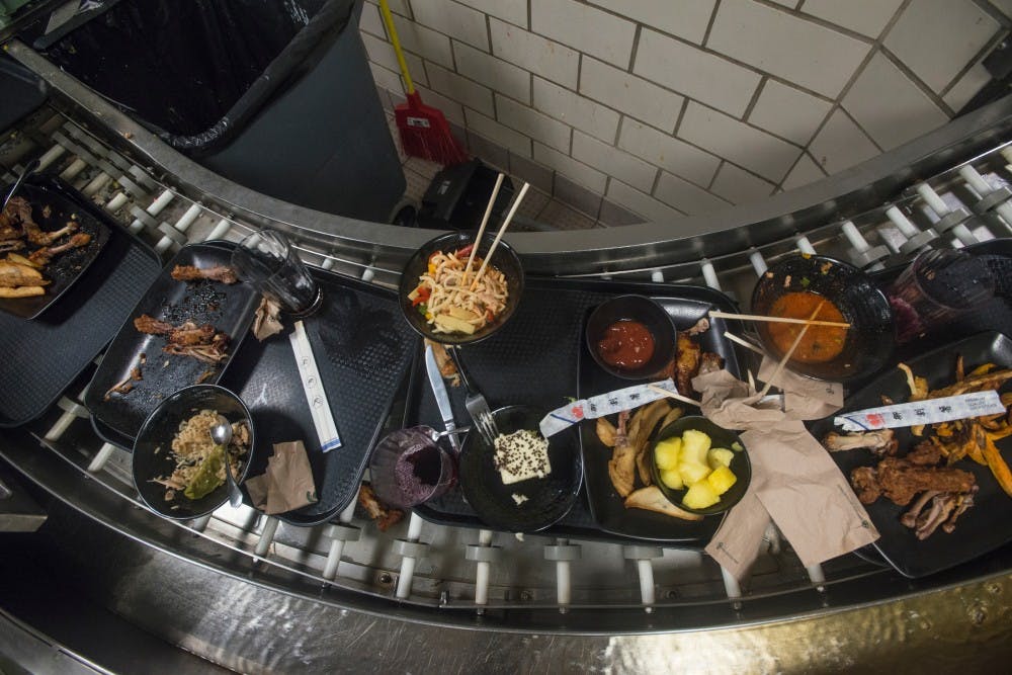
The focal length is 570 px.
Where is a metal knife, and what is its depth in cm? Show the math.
Position in the image: (441, 396)
Opposite edges: (426, 345), (457, 451)
Size in the image = sqrt((457 - 426)^2 + (451 - 345)^2) = 110 px
Physical size ≈ 15.9 cm
Depth = focal length * physical size / size in the image = 570 * 15.9 / 110 = 82.4 cm
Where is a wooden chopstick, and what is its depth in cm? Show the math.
Position in the image: (777, 319)
Opposite edges: (709, 314), (849, 324)
Size in the image = sqrt((849 - 709)^2 + (324 - 314)^2) = 140 px
Physical size ≈ 17.9 cm
Depth = focal length * physical size / size in the image = 570 * 17.9 / 140 = 72.9 cm
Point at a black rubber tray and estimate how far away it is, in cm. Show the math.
Position in the image: (540, 378)
Opposite edges: (422, 515), (625, 284)
Size in the image = sqrt((625 - 422)^2 + (515 - 284)^2) = 308 px
Physical size ≈ 45.7 cm
Depth = focal length * physical size / size in the image = 570 * 45.7 / 308 = 84.6 cm
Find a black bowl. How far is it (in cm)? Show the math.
Position in the image: (850, 305)
Opposite edges: (770, 267), (889, 358)
Size in the image = sqrt((889 - 770)^2 + (358 - 267)^2) = 150 px
Physical size ≈ 19.7 cm
Depth = focal length * physical size / size in the image = 570 * 19.7 / 150 = 74.9 cm
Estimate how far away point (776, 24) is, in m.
1.000
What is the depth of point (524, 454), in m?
0.771
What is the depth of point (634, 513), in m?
0.735
